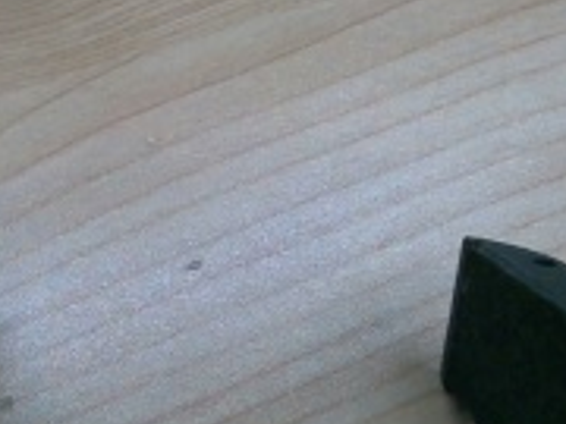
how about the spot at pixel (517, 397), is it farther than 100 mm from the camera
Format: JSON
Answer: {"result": false}
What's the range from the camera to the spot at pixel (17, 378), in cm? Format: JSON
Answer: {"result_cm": 10}
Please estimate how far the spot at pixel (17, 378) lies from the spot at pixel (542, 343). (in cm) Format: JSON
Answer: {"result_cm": 7}
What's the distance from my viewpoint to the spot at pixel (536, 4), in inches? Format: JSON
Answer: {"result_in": 6}
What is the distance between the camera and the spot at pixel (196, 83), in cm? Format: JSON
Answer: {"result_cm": 14}
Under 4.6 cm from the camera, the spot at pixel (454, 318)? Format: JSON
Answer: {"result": false}
